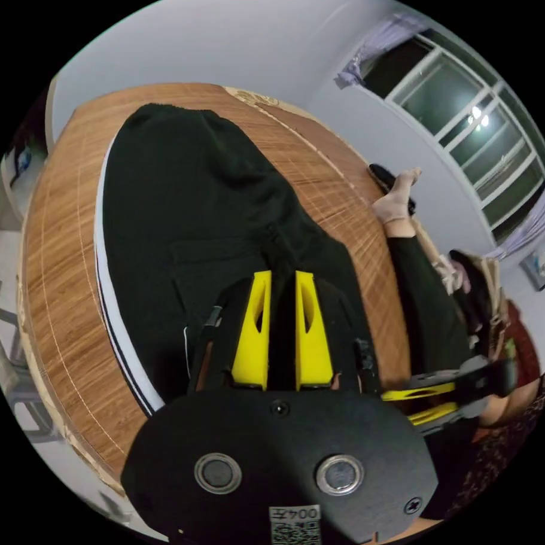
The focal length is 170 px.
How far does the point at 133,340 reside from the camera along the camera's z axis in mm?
102

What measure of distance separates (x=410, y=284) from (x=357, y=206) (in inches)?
12.23

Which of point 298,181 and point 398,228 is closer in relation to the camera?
point 298,181

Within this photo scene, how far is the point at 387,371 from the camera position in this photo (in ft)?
0.917

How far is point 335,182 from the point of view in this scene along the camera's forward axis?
1.724 feet

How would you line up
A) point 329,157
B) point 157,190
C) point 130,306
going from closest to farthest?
point 130,306 < point 157,190 < point 329,157

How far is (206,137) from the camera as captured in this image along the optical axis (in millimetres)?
225

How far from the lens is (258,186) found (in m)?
0.261

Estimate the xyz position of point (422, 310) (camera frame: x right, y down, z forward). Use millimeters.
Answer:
(417, 104, 347)

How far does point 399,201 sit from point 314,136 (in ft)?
2.020

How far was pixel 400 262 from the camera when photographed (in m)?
0.443

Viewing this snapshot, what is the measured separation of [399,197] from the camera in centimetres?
48.7

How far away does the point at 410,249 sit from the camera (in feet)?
1.417

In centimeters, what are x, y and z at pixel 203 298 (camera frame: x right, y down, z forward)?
(-7.3, 2.7, 16.7)

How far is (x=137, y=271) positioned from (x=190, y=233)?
3.03 inches

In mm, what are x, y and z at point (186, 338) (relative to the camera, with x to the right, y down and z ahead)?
(-83, 62, 142)

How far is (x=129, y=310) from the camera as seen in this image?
119 mm

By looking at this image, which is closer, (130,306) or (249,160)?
(130,306)

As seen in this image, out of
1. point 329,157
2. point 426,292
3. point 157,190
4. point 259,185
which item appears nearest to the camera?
point 157,190

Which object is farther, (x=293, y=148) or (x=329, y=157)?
(x=329, y=157)

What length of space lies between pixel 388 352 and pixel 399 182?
2.017 feet

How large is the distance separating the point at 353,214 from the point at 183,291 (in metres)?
0.505

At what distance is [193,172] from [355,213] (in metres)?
0.471
